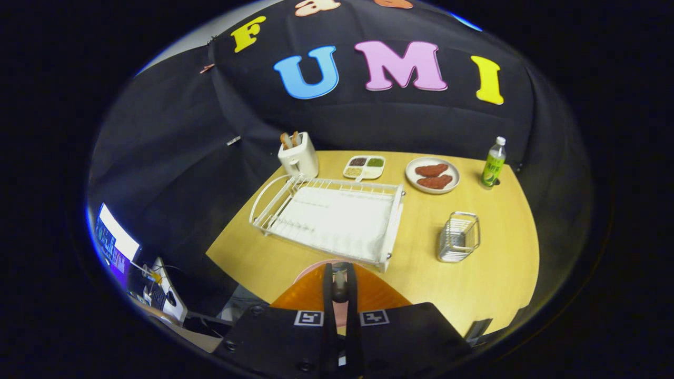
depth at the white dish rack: 0.520 m.
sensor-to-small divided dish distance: 0.676 m.
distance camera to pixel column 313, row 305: 0.077 m.
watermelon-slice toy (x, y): Not in frame.
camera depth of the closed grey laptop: Not visible.
